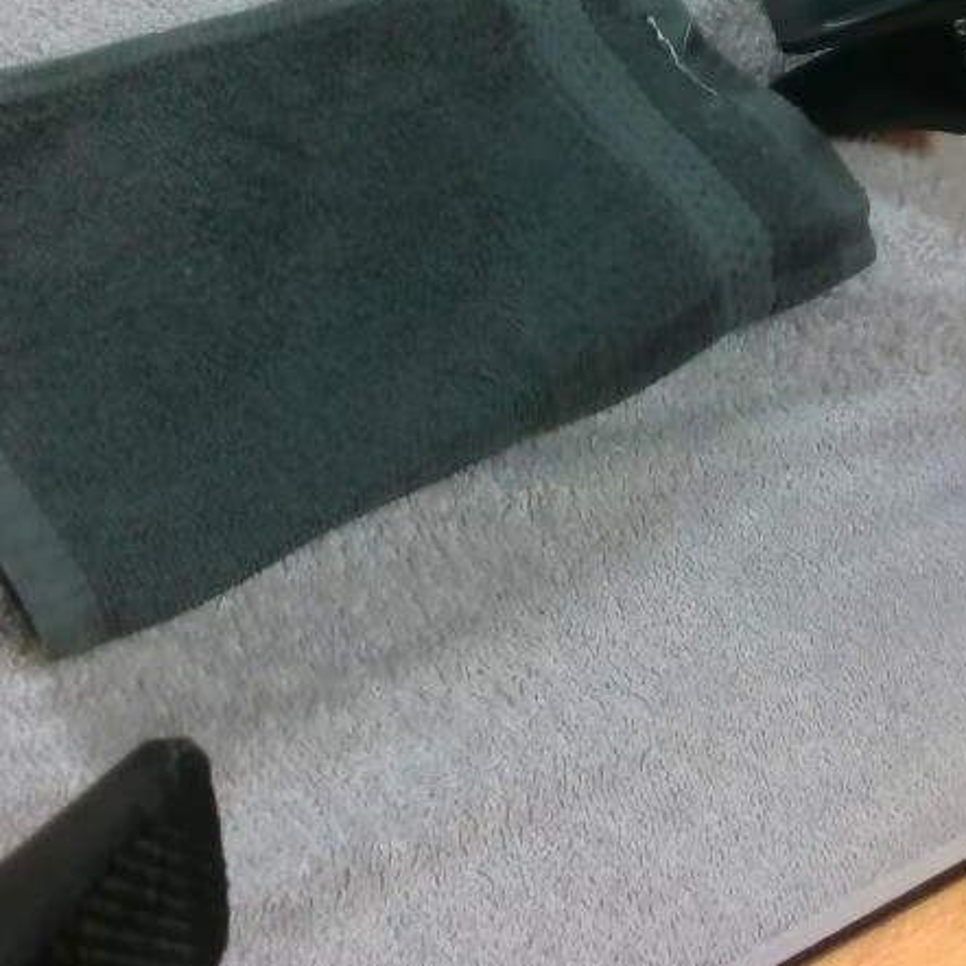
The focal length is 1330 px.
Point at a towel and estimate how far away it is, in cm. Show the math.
Position in the image: (326, 307)
Edges: (240, 13), (459, 468)
Apparent size = sqrt((459 - 240)**2 + (468 - 13)**2) = 505 px
Real size ~ 14.2 cm
Depth = focal length * real size / apparent size = 1330 * 14.2 / 505 = 37.4 cm
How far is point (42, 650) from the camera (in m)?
0.294
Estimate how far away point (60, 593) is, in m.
0.297
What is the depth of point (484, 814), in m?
0.329
